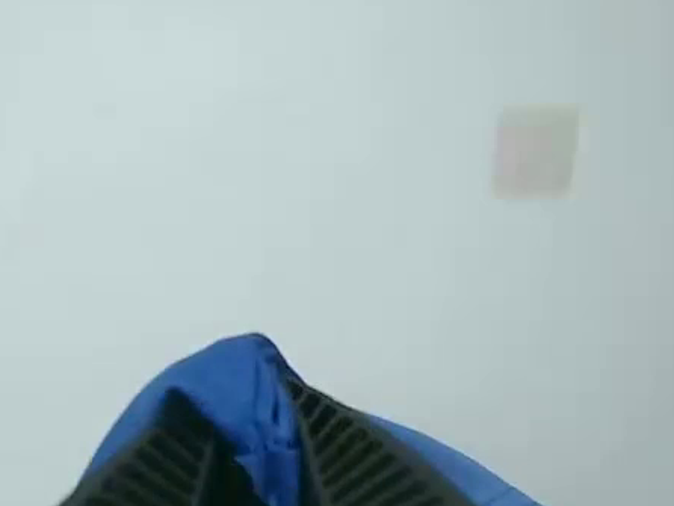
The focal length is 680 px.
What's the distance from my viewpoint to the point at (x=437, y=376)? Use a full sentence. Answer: The depth of the point at (x=437, y=376) is 52.9 cm.
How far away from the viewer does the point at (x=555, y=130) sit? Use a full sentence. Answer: By my estimate, the point at (x=555, y=130) is 50.3 cm from the camera.
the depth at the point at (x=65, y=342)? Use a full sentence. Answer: The point at (x=65, y=342) has a depth from the camera of 47.8 cm.
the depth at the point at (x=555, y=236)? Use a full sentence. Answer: The distance from the camera to the point at (x=555, y=236) is 52.1 cm.
